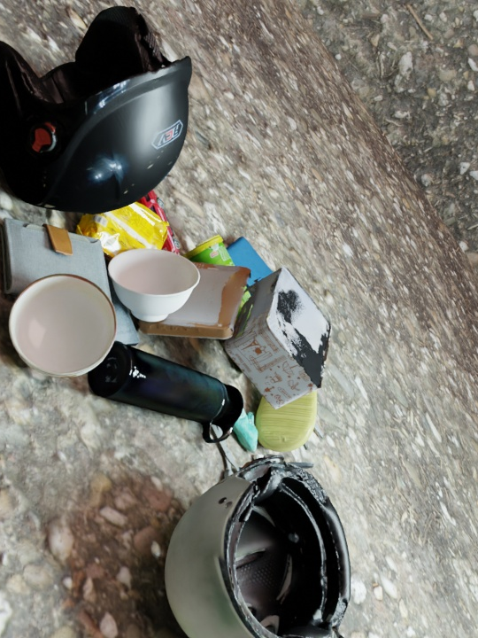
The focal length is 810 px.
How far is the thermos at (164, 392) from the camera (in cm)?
103.0
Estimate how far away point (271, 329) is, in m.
1.084
